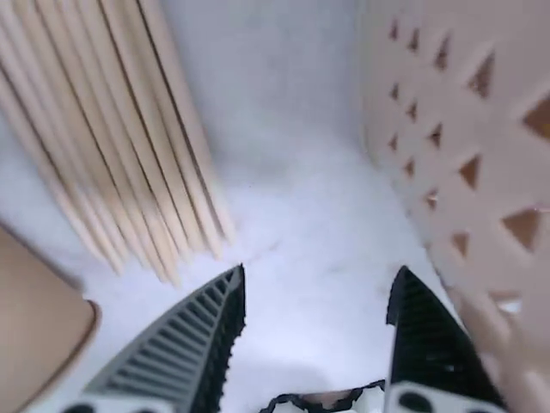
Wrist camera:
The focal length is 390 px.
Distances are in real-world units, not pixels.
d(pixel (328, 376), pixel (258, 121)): 17 centimetres.
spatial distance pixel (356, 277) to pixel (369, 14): 12 centimetres.
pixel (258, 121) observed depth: 14 centimetres.
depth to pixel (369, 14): 11 centimetres.
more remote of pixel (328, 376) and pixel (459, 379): Pixel (328, 376).
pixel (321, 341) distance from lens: 22 centimetres.
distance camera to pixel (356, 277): 19 centimetres.
